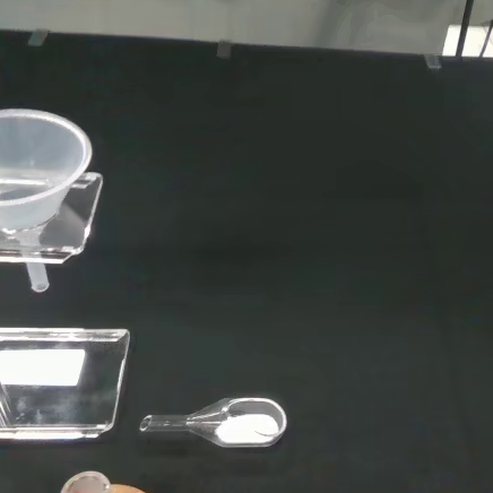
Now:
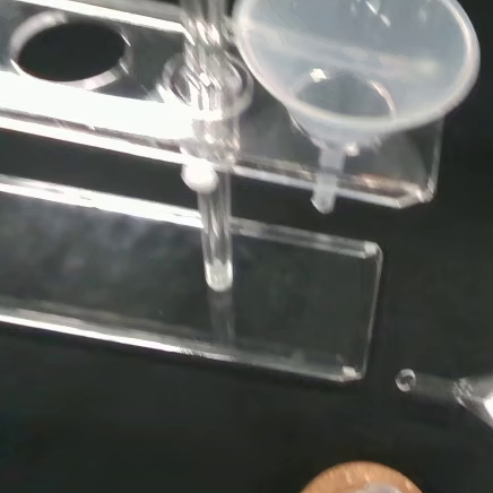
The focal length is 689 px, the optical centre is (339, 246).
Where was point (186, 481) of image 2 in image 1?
out of view
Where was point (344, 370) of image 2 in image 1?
[98, 427]
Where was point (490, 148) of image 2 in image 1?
[222, 246]
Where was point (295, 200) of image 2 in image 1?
[58, 308]
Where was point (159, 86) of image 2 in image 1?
out of view
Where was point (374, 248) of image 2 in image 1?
[124, 332]
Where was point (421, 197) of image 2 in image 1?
[76, 255]
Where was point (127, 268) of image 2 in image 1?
out of view
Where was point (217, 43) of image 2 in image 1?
out of view
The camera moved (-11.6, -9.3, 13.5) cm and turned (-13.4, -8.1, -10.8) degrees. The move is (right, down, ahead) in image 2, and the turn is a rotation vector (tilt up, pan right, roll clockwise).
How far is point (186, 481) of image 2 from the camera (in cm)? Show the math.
Same point in image 1: out of view, so can't triangulate
Depth by eye ≈ 37.0 cm
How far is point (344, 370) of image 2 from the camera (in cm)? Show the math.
Same point in image 1: (98, 427)
Lens distortion: small
Without the rotation = (98, 427) rotated by (13.4, 8.1, 10.8) degrees = (195, 223)
Parallax in x = 195 - 344 = -149 px
Pixels from centre = 195 - 339 = -144 px
Depth = (focal length · move right - pixels from centre · move ahead) / parallax = (689 · (-11.6) - (-144) · 13.5) / (-149) = (-7992.4 - (-1944)) / (-149) = -6048.4 / (-149) = 40.6 cm
